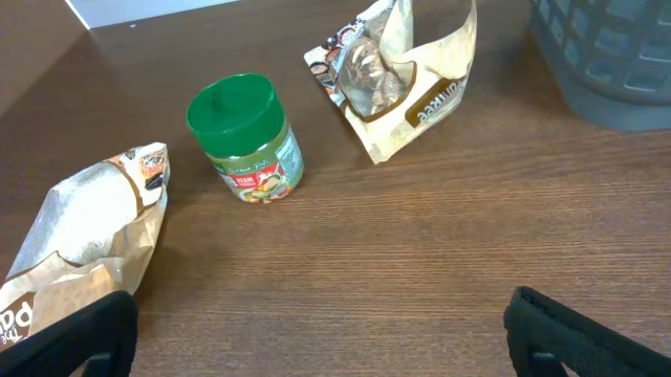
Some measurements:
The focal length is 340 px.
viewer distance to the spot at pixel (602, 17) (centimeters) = 21.1
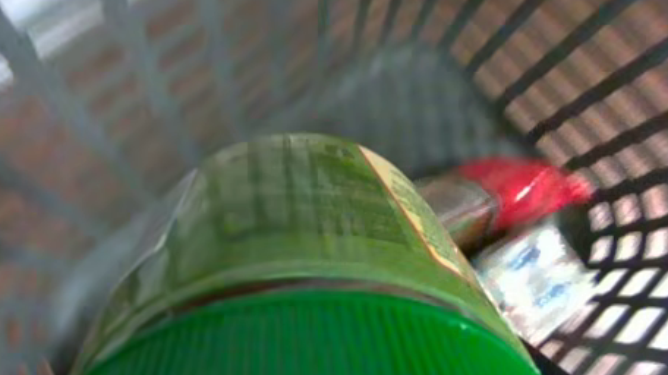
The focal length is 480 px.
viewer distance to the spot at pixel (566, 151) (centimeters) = 34.8
